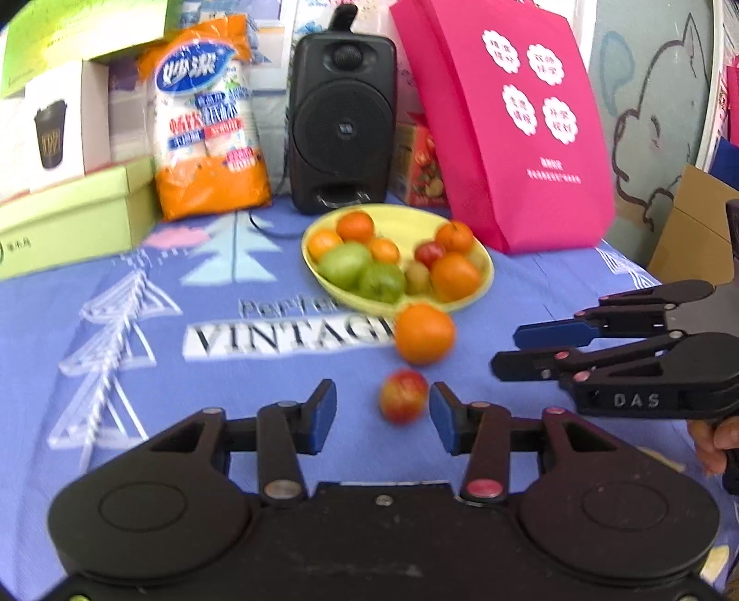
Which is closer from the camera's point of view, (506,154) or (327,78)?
(327,78)

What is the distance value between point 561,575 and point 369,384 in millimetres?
184

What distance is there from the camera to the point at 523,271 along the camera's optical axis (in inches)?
13.73

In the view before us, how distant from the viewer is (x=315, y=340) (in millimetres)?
243

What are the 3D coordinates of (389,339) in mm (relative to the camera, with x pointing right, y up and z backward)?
(5, -26, -254)

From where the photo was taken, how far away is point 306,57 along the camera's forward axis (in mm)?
302

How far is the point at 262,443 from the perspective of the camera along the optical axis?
7.6cm

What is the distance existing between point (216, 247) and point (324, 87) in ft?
0.69

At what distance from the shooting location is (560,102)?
400mm

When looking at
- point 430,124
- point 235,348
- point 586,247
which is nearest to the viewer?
point 235,348

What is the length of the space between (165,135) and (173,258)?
0.522 ft

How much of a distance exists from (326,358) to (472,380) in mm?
101

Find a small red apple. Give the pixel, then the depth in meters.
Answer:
(404,395), 0.186 meters

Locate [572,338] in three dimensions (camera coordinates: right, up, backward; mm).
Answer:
(127, -23, -206)

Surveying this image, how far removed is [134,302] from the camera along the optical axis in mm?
239

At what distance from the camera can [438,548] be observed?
45 mm

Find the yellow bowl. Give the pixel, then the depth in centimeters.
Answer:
(479, 282), 28.4 centimeters

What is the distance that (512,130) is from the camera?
362 millimetres

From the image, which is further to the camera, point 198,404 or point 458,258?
point 458,258
